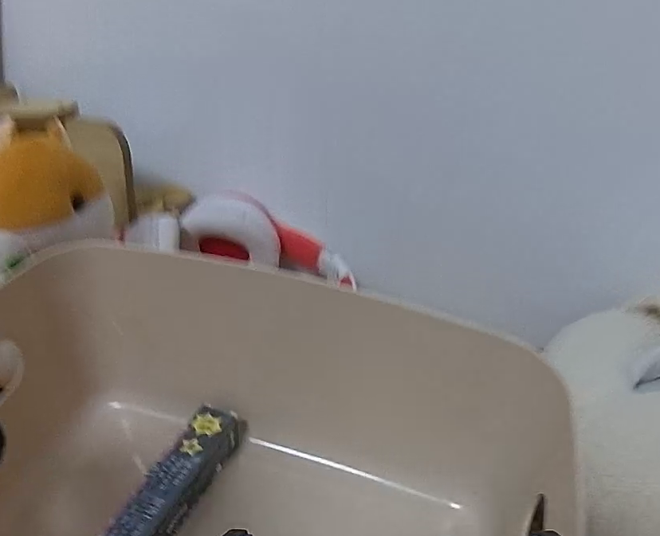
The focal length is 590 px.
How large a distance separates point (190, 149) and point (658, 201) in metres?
0.38

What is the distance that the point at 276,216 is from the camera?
1.673 feet

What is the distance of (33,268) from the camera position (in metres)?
0.31

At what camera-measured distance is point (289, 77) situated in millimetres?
452

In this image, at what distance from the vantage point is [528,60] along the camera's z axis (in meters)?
0.39

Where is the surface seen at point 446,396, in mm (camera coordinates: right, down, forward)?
(61, 66, 300)

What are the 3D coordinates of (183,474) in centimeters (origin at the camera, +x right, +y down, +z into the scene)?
(-8.1, 10.7, 29.9)

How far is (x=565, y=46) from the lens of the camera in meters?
0.37

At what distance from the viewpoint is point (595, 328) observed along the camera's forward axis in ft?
1.18

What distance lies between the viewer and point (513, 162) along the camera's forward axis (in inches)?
16.59

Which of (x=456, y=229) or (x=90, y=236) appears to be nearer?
(x=90, y=236)

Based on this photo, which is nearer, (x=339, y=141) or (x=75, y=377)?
(x=75, y=377)

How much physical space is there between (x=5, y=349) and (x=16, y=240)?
0.203 feet

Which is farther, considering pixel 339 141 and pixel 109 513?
pixel 339 141

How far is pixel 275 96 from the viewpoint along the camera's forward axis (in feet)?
1.52

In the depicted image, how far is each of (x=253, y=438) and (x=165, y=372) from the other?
0.07m

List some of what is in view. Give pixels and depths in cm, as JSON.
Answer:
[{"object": "bin", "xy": [324, 317], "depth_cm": 30.9}]

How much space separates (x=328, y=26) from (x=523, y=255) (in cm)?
23.2
